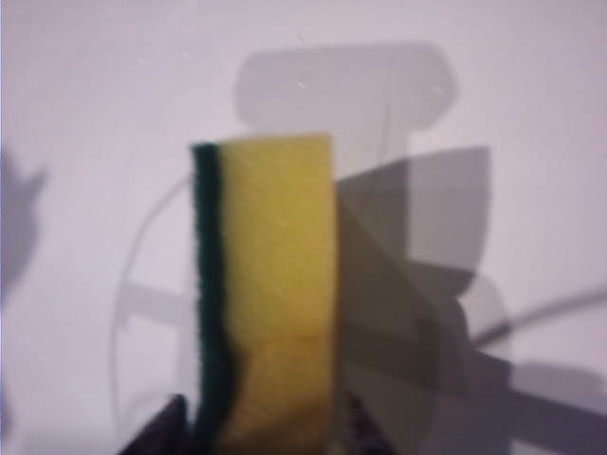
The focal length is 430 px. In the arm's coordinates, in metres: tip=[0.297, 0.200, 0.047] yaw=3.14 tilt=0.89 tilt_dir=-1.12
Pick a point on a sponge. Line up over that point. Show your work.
Sponge: at (270, 285)
Spot straight below the gripper: (268, 393)
Error right in the picture ≈ 0.006 m
Error up in the picture ≈ 0.023 m
Picture right, in the arm's axes = (cos(yaw), sin(yaw)) = (cos(3.14), sin(3.14)) = (-1.000, 0.002)
Picture up, in the arm's axes = (-sin(yaw), cos(yaw)) = (-0.002, -1.000)
Move = error right × picture right + error up × picture up = 0.006 × (-1.000, 0.002) + 0.023 × (-0.002, -1.000) = (-0.006, -0.023) m
Target = tip + move = (0.297, 0.200) + (-0.006, -0.023) = (0.291, 0.177) m
Distance to move = √((-0.006)² + (-0.023)²) = 0.024 m
Lined up already (within 0.02 m)? 0.024 ≥ 0.02, so no
